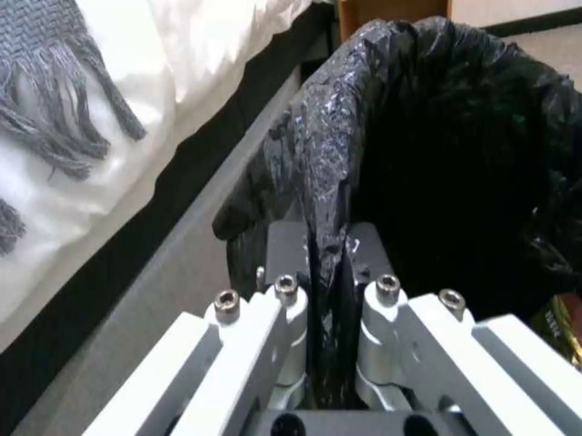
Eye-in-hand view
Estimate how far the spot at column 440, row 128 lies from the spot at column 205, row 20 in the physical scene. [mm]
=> Around 408 mm.
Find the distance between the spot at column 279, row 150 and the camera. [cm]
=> Somewhere near 14.6 cm.
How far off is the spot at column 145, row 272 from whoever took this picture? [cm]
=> I'd say 44.2 cm.
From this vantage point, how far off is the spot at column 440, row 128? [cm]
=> Roughly 17.9 cm from the viewpoint.
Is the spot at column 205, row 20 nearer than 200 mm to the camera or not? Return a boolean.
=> False
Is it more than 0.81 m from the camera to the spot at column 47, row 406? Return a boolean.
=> False
